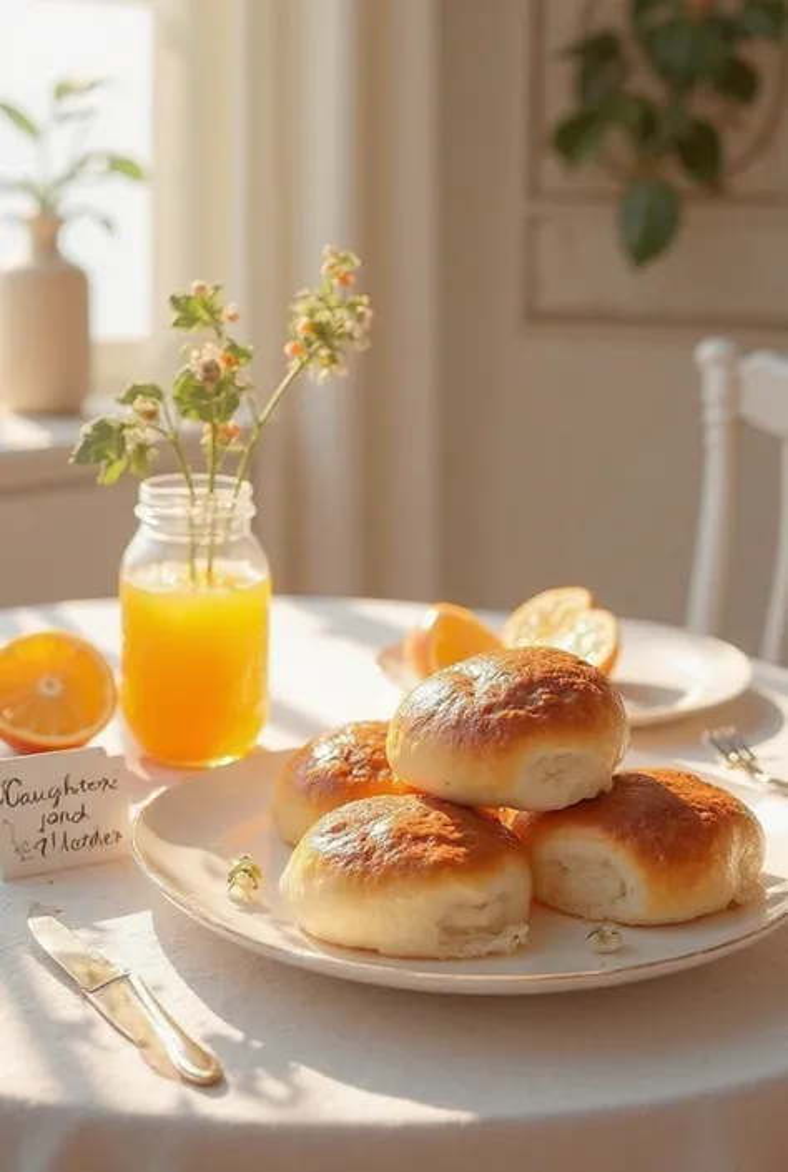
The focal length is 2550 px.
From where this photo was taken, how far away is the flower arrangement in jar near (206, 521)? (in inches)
48.7 in.
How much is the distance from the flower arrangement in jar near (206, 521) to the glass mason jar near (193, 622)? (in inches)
2.1 in.
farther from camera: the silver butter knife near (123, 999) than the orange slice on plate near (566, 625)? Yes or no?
No.
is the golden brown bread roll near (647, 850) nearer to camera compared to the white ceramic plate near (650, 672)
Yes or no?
Yes.
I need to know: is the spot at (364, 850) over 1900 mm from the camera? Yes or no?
No.
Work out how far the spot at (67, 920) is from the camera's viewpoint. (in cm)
108.3 cm.
